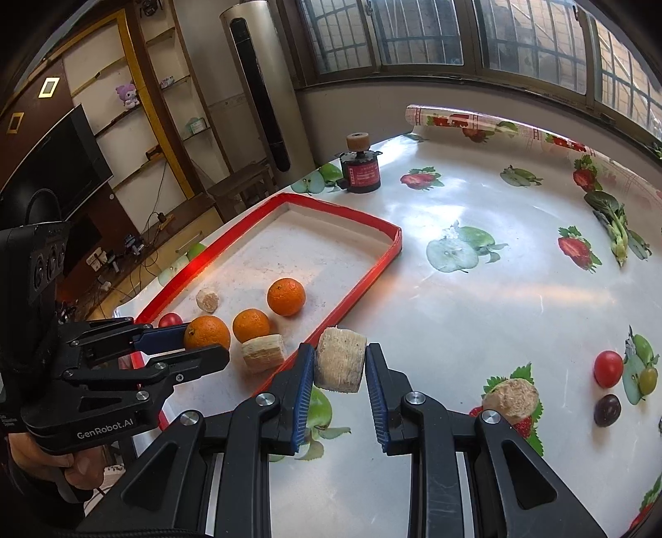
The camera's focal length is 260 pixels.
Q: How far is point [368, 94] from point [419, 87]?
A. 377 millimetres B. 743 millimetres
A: A
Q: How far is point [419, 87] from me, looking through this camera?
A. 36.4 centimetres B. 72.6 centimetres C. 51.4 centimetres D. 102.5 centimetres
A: D
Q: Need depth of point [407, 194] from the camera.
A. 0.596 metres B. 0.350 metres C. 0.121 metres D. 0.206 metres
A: B
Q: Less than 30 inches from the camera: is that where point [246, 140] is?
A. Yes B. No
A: B
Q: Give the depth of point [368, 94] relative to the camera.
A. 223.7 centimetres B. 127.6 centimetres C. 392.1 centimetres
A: B
